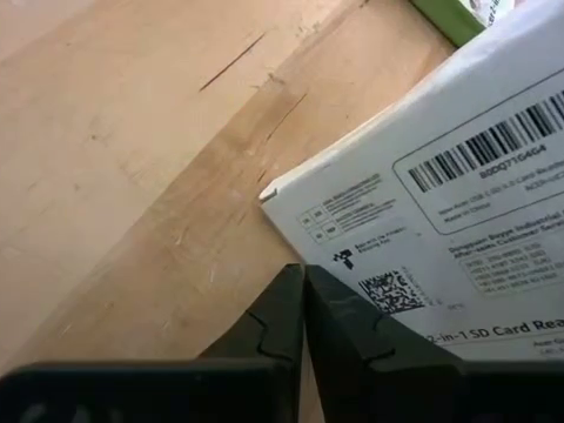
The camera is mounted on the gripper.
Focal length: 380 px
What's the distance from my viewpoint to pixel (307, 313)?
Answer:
Approx. 91 mm.
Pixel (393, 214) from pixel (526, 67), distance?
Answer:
Approx. 41 mm.
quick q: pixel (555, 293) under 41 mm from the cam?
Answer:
No.
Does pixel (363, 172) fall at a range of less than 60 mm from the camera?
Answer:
No.
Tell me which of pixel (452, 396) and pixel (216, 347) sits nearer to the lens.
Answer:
Pixel (452, 396).
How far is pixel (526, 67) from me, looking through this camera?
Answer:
Approx. 71 mm.
